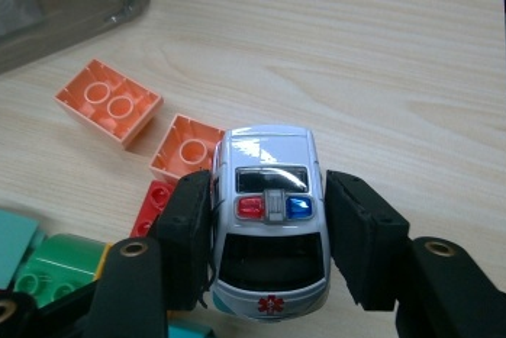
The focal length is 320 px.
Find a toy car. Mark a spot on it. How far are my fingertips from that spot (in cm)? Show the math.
Where the fingertips would meet: at (266, 192), depth ≈ 11.2 cm
Toy car: at (270, 286), depth ≈ 7.9 cm
Forward = object depth - fingertip depth = 7.9 - 11.2 = -3.3 cm
Right of the fingertips ≈ -0.2 cm
Down from the fingertips ≈ 2.2 cm
Straight-line distance = sqrt(forward^2 + right^2 + down^2) = sqrt((-3.3)^2 + (-0.2)^2 + 2.2^2) = 4.0 cm
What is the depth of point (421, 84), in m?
0.191
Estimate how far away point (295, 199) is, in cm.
7.8
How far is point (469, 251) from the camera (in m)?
0.154
